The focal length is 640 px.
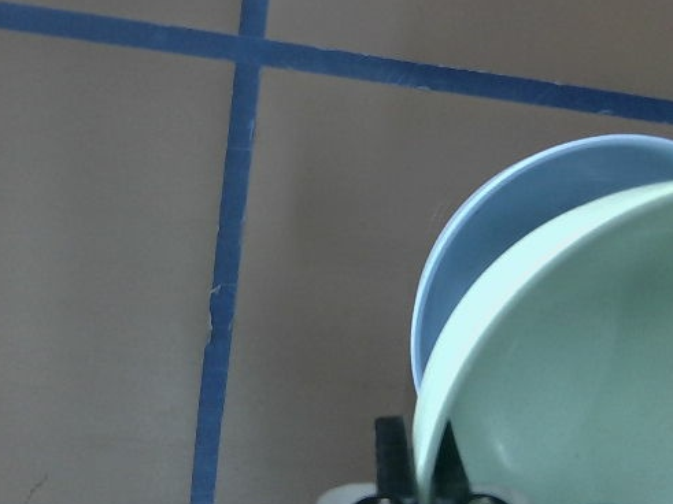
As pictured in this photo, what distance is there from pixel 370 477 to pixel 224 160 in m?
0.153

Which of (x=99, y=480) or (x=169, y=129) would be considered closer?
(x=169, y=129)

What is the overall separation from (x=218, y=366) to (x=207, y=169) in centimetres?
8.3

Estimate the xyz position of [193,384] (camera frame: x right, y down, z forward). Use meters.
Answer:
(-0.060, 0.056, 0.274)

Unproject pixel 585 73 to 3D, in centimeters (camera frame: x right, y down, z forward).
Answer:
(10.2, -7.3, 25.4)

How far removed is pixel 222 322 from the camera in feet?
0.883

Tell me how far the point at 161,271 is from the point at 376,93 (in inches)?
4.47

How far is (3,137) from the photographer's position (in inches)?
9.83

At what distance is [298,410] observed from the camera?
0.915 feet

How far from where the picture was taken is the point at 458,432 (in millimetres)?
175

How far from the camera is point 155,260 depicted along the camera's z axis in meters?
0.262

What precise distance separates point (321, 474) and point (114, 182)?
0.502 feet

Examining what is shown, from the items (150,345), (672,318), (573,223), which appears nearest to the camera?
(573,223)

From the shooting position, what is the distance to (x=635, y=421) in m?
0.183

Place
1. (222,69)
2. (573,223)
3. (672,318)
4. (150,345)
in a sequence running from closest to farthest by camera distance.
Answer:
(573,223) < (672,318) < (222,69) < (150,345)

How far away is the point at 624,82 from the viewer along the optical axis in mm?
256

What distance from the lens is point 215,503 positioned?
11.26 inches

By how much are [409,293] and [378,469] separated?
0.140 meters

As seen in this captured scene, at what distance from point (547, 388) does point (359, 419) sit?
117 mm

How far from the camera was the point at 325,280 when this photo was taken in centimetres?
26.7

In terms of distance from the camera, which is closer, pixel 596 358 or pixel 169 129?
pixel 596 358

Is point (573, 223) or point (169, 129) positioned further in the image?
point (169, 129)

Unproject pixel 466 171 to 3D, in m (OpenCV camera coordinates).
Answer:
(0.054, -0.033, 0.259)
